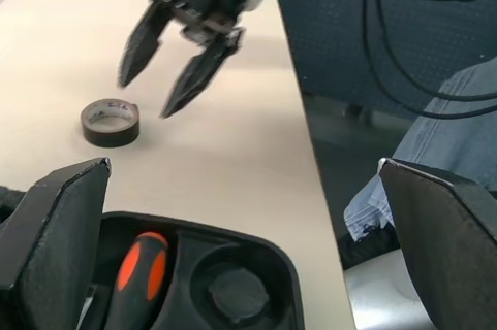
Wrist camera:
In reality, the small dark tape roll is 4.8 cm wide.
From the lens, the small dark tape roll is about 36.3 cm away.
